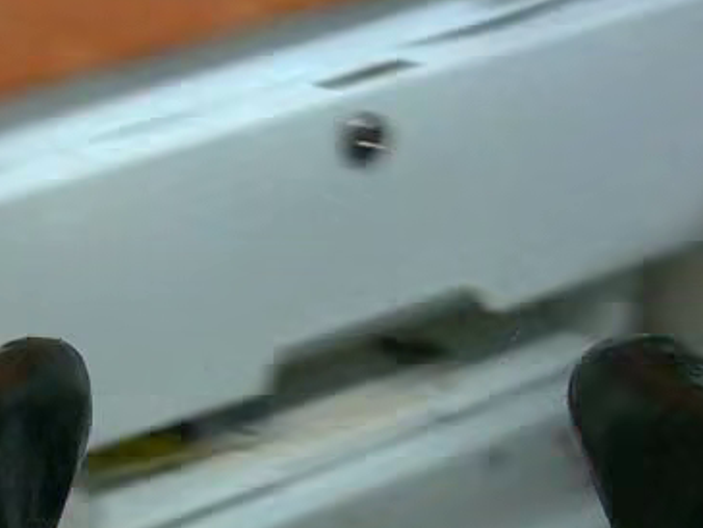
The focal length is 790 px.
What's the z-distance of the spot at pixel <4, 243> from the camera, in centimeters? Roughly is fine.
30cm
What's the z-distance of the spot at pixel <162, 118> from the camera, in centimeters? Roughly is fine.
31cm
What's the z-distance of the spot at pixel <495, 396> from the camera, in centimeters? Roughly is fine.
52cm
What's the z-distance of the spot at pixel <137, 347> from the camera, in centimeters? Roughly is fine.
35cm
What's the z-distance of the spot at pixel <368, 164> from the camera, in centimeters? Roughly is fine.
33cm
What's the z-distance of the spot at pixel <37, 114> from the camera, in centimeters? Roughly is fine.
29cm
